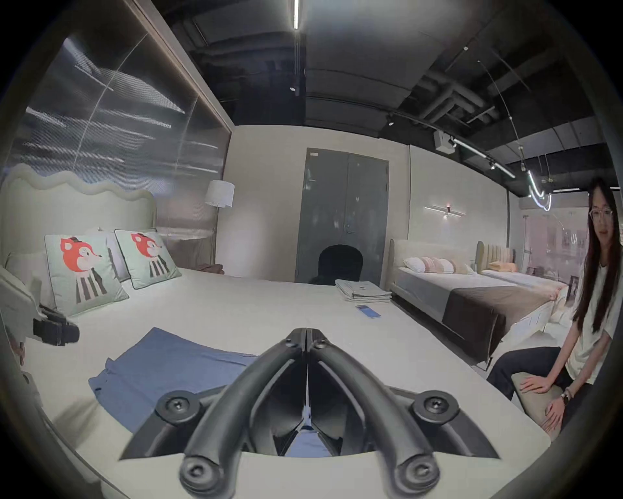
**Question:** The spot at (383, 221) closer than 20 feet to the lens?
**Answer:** Yes

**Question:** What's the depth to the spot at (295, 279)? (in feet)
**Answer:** 9.6

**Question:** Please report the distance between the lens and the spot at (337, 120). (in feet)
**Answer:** 8.2

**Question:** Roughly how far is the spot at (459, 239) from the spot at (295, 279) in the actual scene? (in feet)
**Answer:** 11.0

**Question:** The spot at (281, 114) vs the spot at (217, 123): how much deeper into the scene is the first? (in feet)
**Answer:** 1.8

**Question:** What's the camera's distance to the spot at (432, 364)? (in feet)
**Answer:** 1.4

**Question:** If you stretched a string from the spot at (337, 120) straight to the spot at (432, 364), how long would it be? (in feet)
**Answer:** 10.6

